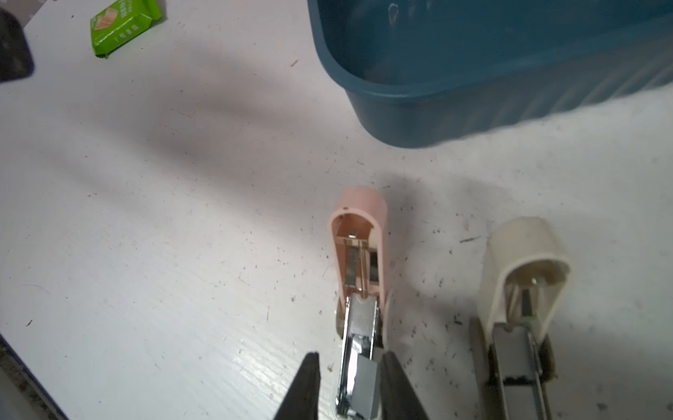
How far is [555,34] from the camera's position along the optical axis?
0.17 metres

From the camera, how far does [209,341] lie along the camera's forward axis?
6.91 inches

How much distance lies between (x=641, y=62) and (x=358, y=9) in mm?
178

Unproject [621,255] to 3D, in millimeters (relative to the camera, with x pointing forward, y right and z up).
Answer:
(127, 142, -21)

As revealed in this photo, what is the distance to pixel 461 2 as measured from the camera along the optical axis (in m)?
0.20

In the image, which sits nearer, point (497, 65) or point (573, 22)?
point (497, 65)

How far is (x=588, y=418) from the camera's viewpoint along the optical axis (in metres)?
0.11

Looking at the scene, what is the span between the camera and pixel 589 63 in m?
0.11

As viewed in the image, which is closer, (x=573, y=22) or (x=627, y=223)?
(x=627, y=223)

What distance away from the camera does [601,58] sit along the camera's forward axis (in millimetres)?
104

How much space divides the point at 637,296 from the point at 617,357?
2.9 cm

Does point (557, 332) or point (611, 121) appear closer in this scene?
point (557, 332)

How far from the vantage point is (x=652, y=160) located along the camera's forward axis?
0.14m

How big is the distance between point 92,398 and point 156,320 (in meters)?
0.06

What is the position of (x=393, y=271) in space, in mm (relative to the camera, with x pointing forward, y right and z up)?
(156, 34, -33)

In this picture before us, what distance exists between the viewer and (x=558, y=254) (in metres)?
0.08

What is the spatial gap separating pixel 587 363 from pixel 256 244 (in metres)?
0.19

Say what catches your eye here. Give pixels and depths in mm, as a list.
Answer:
- grey staple strip (366,387): 125 mm
- cream mini stapler (521,257): 79 mm
- pink mini stapler (359,240): 114 mm
